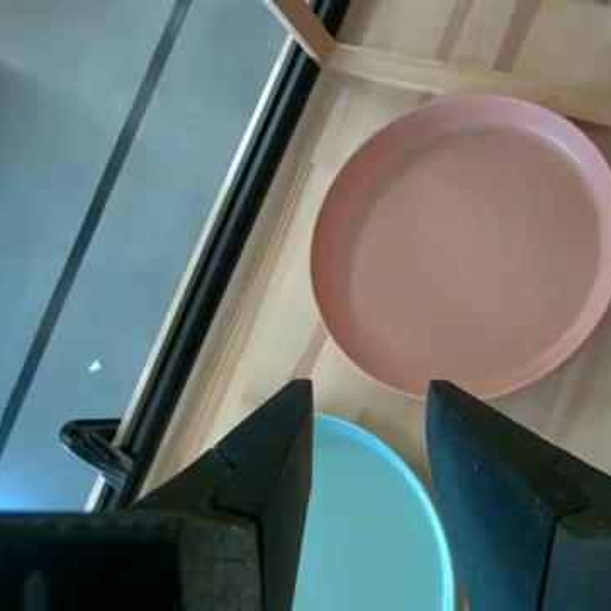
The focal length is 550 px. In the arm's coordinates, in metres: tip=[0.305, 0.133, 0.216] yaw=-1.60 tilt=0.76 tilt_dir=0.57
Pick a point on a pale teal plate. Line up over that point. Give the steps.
Pale teal plate: pixel (364, 510)
Going straight down, the gripper lands at: (540, 437)
Error right in the picture ≈ -0.107 m
Error up in the picture ≈ -0.041 m
Picture right, in the arm's axes = (cos(yaw), sin(yaw)) = (cos(-1.60), sin(-1.60)) = (-0.029, -1.000)
Picture up, in the arm's axes = (-sin(yaw), cos(yaw)) = (1.000, -0.029)
Move = error right × picture right + error up × picture up = -0.107 × (-0.029, -1.000) + (-0.041) × (1.000, -0.029) = (-0.038, 0.108) m
New position = tip + move = (0.305, 0.133) + (-0.038, 0.108) = (0.267, 0.241) m
Length of the move = √((-0.038)² + 0.108²) = 0.114 m
Already lined up (within 0.02 m)? 0.114 ≥ 0.02, so no
